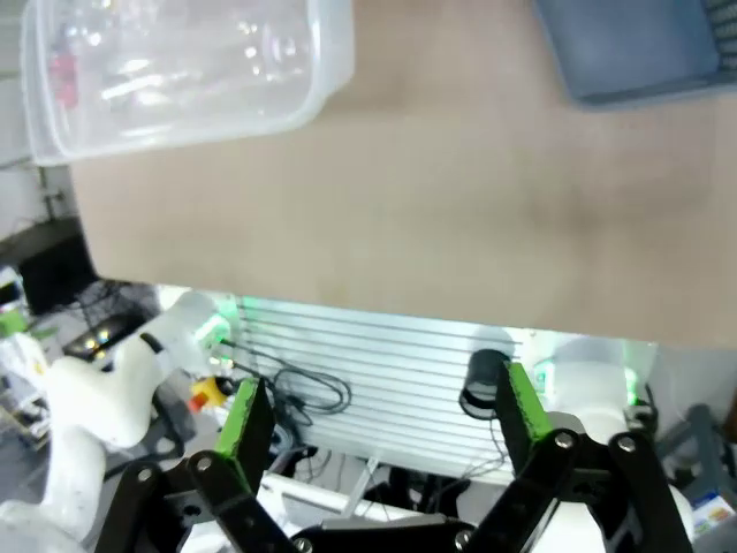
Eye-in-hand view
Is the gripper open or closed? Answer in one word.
Open
I need to know: is the spot at (93, 165) nearer the camera than the blue basket at pixel (627, 52) is? Answer yes or no.
No
Hey, which is nearer the camera, the spot at (82, 206) or the spot at (600, 144)?
The spot at (600, 144)
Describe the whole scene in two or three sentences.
A light brown tabletop has a clear plastic bin at the upper left and a dark blue-grey basket at the upper right. Below the table edge there is a ribbed metal surface with black cables and white robot arm parts with glowing green lights. A black gripper with green pads on its fingers reaches in from the bottom.
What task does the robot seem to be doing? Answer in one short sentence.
It may be getting ready to move items between containers on a table, but no object is being handled yet.
If I'm looking through this camera, how far away is the spot at (182, 218)?
639 mm
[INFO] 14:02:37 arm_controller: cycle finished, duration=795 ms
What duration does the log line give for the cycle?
795 ms
